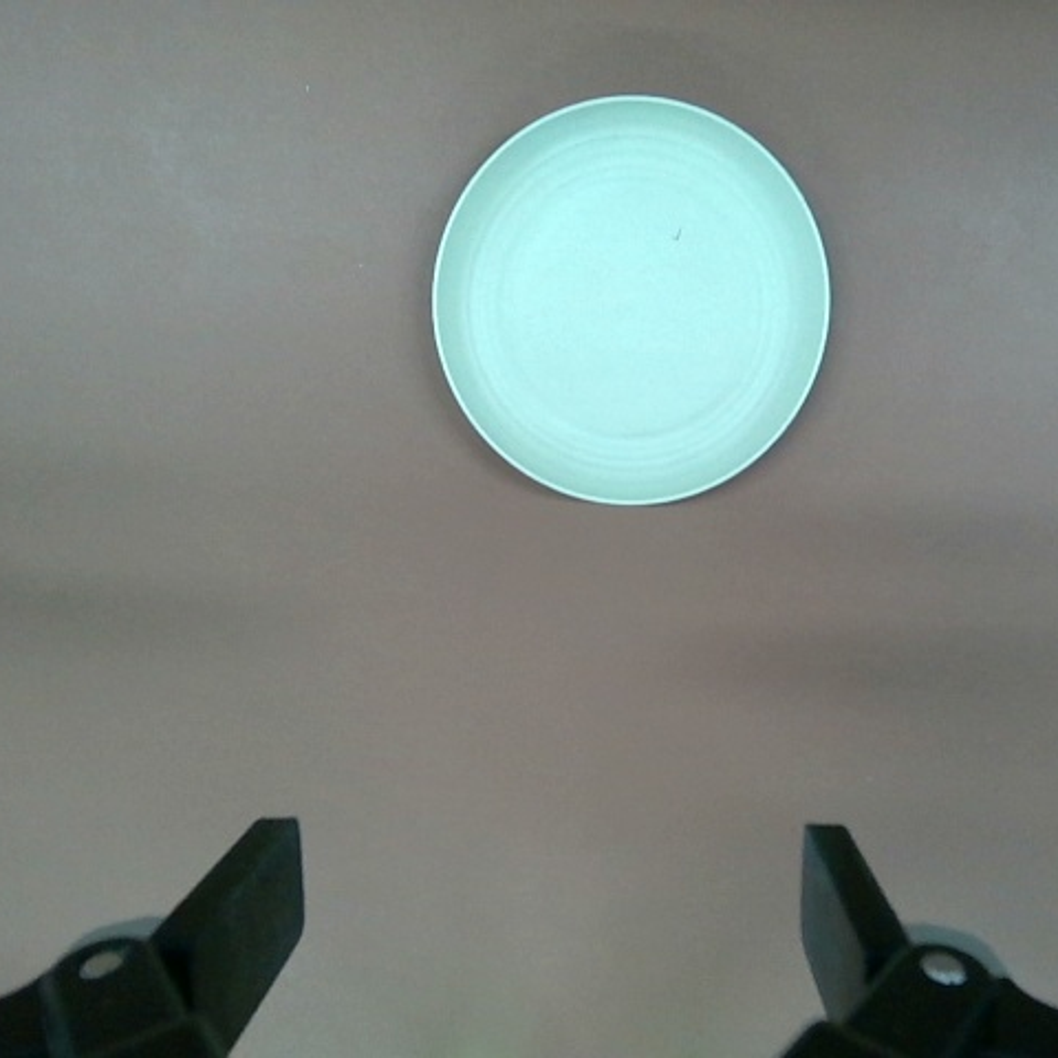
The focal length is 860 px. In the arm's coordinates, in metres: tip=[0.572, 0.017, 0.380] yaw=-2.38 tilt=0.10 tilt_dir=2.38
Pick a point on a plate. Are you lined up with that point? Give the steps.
Plate: at (633, 285)
Where the gripper would land: (588, 502)
Offset right in the picture ≈ 0.029 m
Offset up in the picture ≈ 0.127 m
Picture right, in the arm's axes = (cos(yaw), sin(yaw)) = (cos(-2.38), sin(-2.38)) = (-0.724, -0.690)
Picture up, in the arm's axes = (-sin(yaw), cos(yaw)) = (0.690, -0.724)
Move = offset right * picture right + offset up * picture up = 0.029 * (-0.724, -0.690) + 0.127 * (0.690, -0.724) = (0.067, -0.112) m
Goal = tip + move = (0.572, 0.017) + (0.067, -0.112) = (0.639, -0.095) m
Distance to move = sqrt(0.067^2 + (-0.112)^2) = 0.131 m
Lined up (within 0.02 m)? 0.131 >= 0.02, so no
